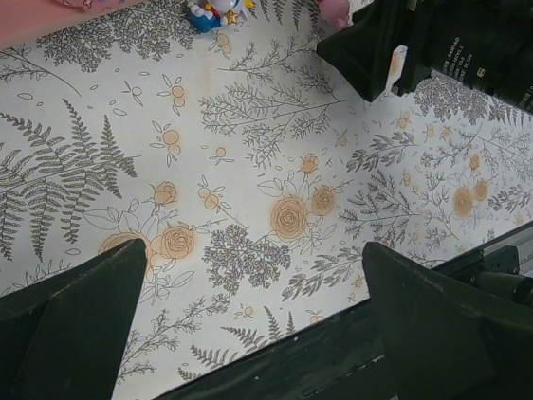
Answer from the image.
gripper approach distance the toy @ (335, 7) - 26.9 cm
the toy @ (335, 7) left/right of gripper - right
